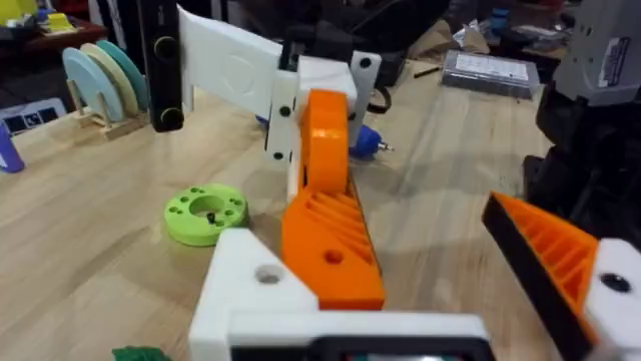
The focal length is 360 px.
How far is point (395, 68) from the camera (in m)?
0.756
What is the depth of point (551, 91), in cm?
39.0
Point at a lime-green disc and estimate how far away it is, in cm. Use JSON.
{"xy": [205, 210], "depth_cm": 42.5}
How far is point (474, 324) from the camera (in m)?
0.105
